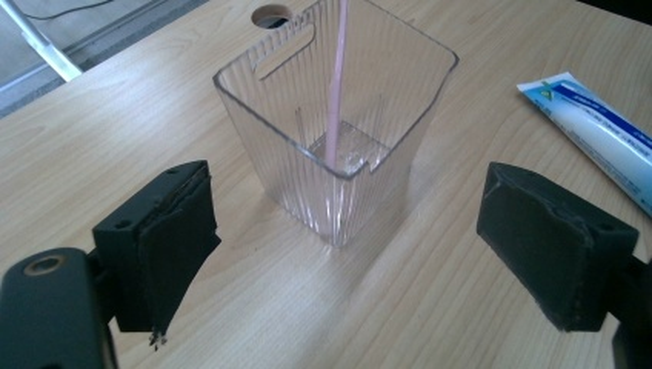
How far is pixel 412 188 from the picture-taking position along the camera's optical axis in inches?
10.50

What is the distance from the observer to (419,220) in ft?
0.83

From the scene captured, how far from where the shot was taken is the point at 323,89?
25.7 cm

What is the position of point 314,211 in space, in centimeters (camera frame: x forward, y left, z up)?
(21.3, 0.7, -1.7)

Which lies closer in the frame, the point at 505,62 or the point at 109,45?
the point at 505,62

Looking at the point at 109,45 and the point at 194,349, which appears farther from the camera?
the point at 109,45

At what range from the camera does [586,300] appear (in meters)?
0.07

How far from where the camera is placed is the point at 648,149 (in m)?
0.24

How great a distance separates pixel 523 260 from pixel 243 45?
356mm

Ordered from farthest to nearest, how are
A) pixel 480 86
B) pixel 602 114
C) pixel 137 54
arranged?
1. pixel 137 54
2. pixel 480 86
3. pixel 602 114

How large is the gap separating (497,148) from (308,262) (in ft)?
0.62

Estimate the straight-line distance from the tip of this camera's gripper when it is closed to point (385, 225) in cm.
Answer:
14.6

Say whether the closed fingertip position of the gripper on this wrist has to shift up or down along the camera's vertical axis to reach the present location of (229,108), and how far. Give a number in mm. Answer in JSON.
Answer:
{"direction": "up", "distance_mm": 42}

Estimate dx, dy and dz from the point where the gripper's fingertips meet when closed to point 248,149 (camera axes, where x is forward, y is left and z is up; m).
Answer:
(0.097, 0.058, 0.024)

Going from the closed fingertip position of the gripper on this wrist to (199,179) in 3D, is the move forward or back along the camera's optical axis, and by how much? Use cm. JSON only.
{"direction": "back", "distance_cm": 2.0}

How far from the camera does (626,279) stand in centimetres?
6.5

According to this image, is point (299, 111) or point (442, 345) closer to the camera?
point (442, 345)

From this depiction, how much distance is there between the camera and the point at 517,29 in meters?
0.37

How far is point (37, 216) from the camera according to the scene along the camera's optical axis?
26.0cm

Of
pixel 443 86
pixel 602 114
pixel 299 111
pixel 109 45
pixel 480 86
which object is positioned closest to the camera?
pixel 443 86

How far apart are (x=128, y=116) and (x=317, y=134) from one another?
18.3 cm

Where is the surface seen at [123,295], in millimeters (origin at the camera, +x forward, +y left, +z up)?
(69, 42, -23)

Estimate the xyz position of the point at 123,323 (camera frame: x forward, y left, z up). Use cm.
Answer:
(7.1, 4.4, -3.0)

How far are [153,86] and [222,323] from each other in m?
0.24

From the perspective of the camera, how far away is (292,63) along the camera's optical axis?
21.3 cm

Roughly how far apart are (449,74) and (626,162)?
6.85 inches

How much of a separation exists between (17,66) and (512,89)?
1661mm
